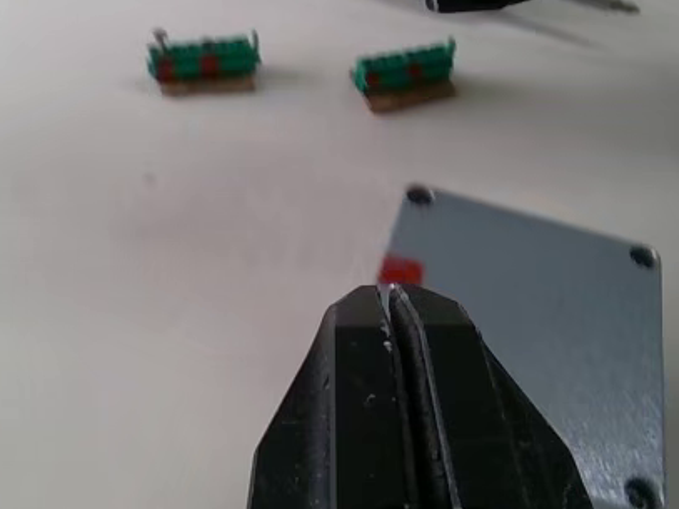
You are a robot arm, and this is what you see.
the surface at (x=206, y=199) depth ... 254 mm
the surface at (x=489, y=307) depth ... 166 mm
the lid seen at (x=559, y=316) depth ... 168 mm
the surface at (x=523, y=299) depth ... 169 mm
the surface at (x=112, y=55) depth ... 301 mm
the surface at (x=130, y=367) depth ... 206 mm
